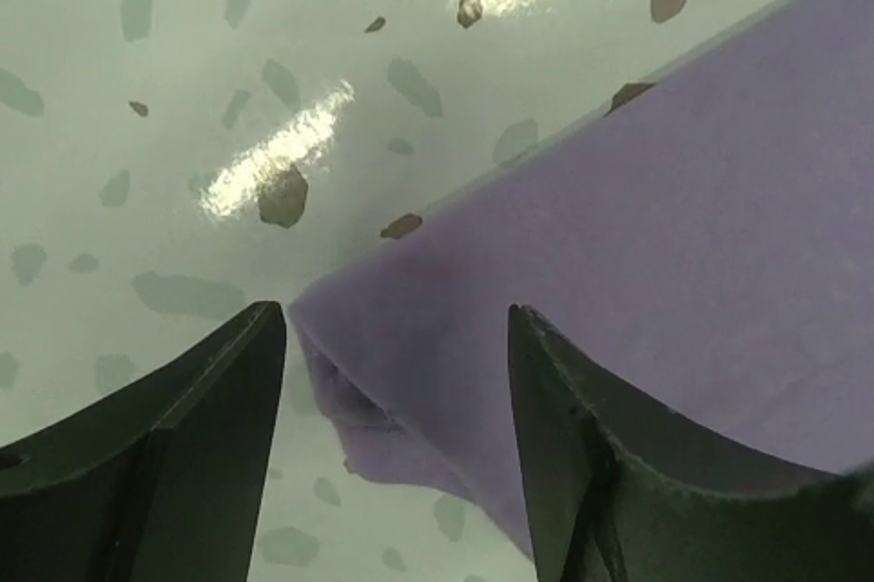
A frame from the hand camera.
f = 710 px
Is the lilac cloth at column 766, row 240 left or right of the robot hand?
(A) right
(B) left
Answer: (A)
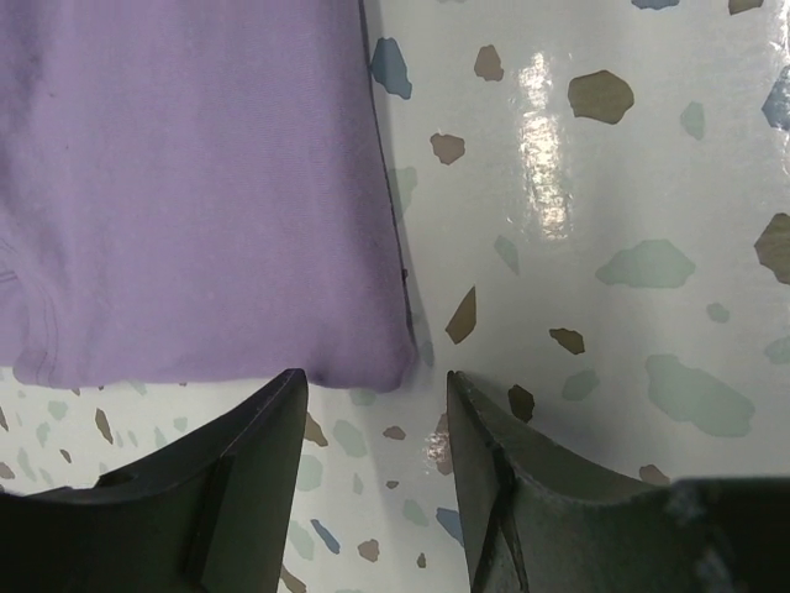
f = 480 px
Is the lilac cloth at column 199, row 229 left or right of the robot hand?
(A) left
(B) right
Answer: (A)
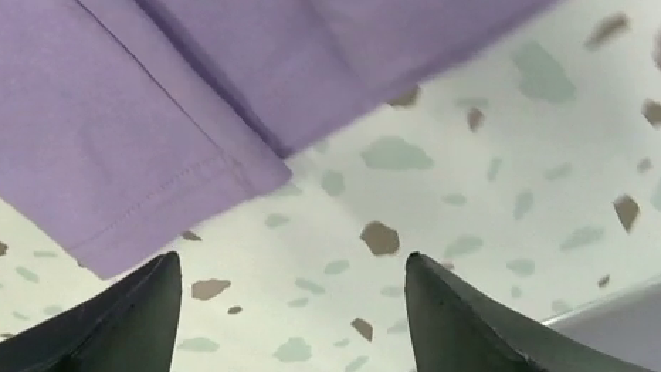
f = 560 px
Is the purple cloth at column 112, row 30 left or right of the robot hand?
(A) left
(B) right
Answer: (A)
